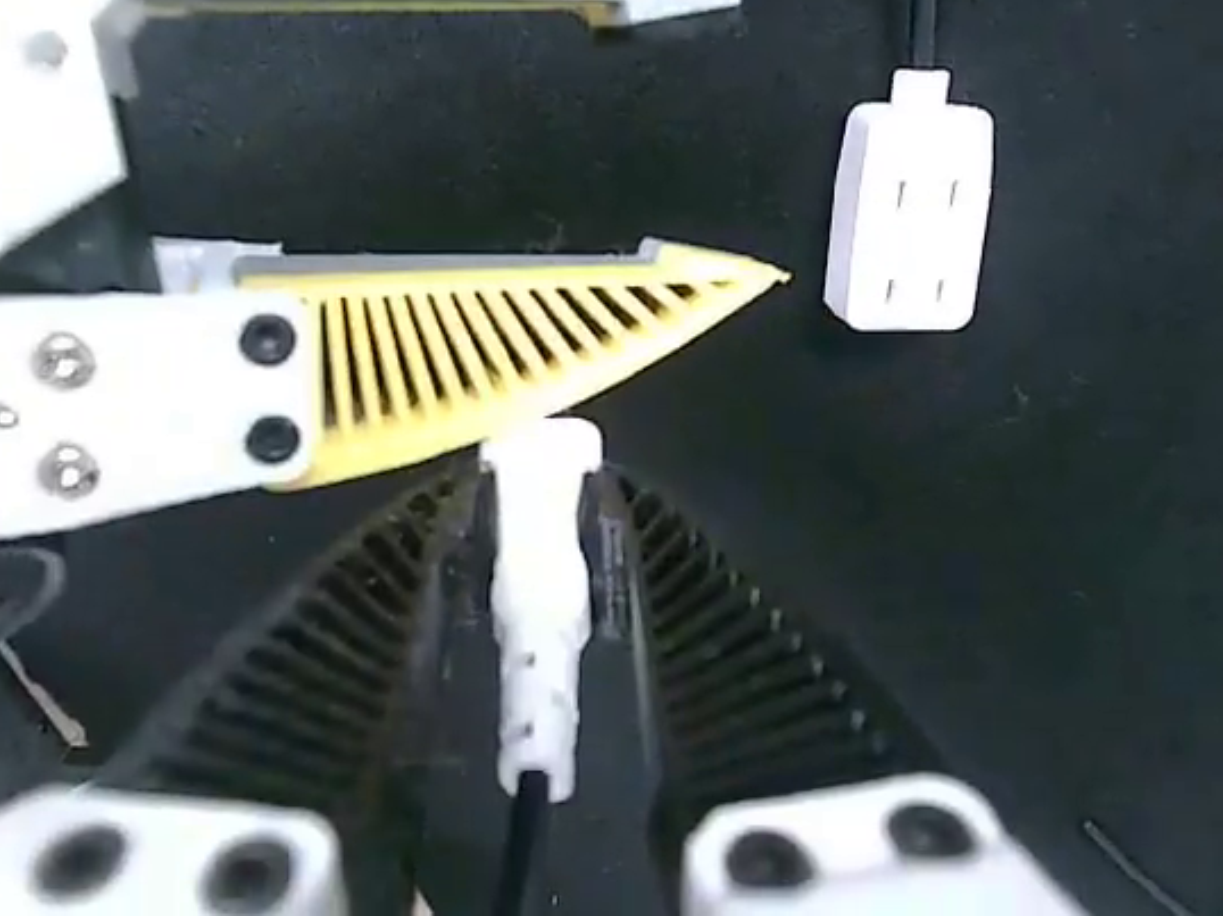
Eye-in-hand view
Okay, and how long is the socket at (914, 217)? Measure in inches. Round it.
I'd guess 2 inches.
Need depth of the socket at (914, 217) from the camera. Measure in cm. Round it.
Approximately 23 centimeters.
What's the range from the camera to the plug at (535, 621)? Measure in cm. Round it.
Somewhere near 12 centimeters.
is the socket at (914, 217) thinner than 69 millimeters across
yes
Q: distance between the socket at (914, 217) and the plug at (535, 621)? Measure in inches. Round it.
About 6 inches, straight-line.
